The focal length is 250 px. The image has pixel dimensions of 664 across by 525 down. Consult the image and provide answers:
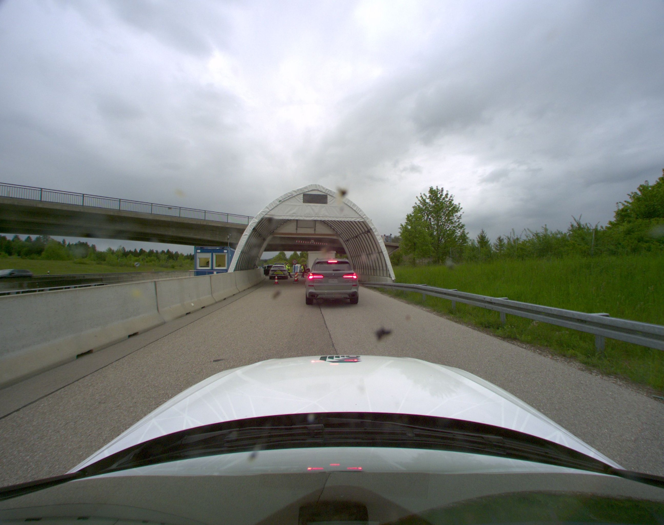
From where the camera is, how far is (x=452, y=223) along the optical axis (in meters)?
32.1

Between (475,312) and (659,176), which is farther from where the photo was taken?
(659,176)

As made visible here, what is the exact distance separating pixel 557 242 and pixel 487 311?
10.7 m

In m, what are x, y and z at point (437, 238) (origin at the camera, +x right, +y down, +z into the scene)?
(12.50, -2.75, 30.64)

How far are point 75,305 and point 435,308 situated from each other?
8.76 meters

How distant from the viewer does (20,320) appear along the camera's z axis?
11.6 ft

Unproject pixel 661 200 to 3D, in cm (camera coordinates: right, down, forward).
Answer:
(1605, -295, 1230)

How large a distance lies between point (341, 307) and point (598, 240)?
43.8 feet

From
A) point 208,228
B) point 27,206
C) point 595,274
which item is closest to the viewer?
point 595,274

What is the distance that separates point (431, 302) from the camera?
9.32 meters

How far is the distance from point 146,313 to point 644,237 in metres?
17.8

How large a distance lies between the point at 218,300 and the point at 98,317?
5.70 metres

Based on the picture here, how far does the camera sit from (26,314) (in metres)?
3.65

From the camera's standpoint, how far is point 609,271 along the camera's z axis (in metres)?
7.01

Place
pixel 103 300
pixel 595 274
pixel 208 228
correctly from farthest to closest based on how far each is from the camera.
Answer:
pixel 208 228, pixel 595 274, pixel 103 300

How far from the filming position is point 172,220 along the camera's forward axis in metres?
26.7

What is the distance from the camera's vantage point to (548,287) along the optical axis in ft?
24.0

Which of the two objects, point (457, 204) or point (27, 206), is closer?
point (27, 206)

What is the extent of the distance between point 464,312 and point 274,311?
589 cm

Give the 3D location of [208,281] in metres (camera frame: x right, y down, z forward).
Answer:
(-5.11, 0.82, 9.88)

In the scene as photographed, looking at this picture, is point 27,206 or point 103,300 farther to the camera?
point 27,206

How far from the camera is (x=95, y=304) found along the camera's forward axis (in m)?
4.81

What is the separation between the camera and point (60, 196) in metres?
22.0
